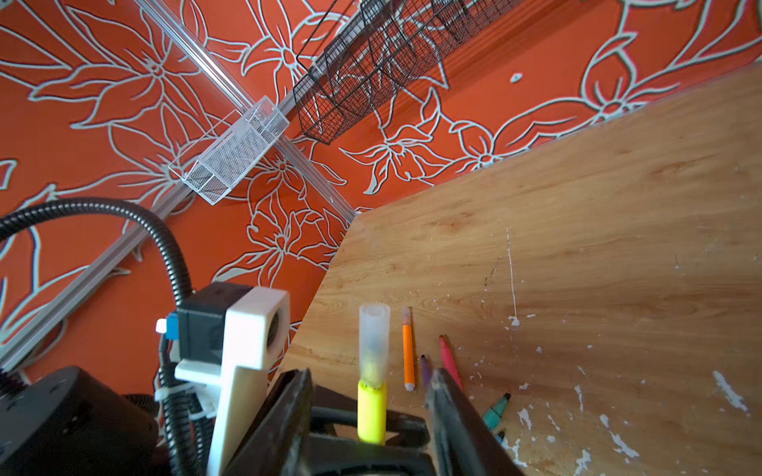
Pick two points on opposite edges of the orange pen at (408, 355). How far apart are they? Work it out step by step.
True span: about 13.7 cm
Opposite edges: (406, 307), (410, 391)
Apparent span = sqrt((410 - 406)^2 + (391 - 307)^2) = 84 px
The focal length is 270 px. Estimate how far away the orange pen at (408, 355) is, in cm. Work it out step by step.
Distance from the camera = focal length * true span / apparent span = 270 * 13.7 / 84 = 44.0 cm
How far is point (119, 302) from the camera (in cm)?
53.7
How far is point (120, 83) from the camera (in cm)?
60.4
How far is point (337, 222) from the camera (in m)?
0.967
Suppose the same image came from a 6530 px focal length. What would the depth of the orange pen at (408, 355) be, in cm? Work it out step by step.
Distance from the camera = focal length * true span / apparent span = 6530 * 13.7 / 84 = 1065.0 cm
